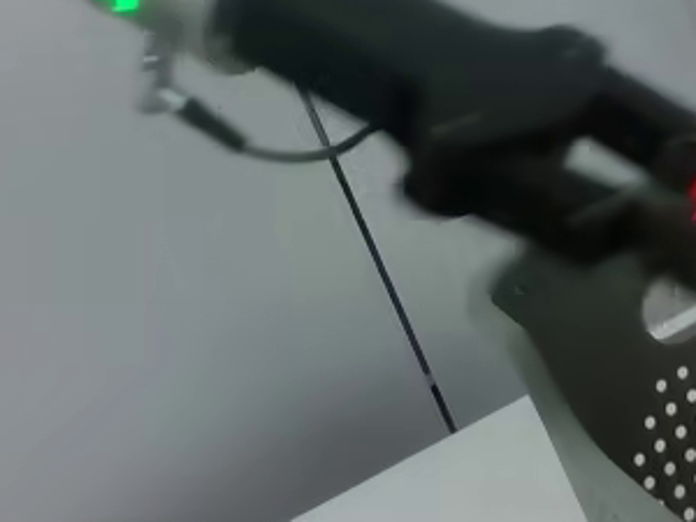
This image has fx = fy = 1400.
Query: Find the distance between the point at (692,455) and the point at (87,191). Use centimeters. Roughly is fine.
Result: 40 cm.
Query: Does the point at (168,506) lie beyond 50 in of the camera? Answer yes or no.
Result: No.
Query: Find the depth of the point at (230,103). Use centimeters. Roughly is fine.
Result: 80 cm.
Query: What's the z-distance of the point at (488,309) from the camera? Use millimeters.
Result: 459 mm.
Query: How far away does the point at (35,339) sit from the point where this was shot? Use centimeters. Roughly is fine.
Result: 81 cm.
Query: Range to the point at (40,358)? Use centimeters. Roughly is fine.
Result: 82 cm.
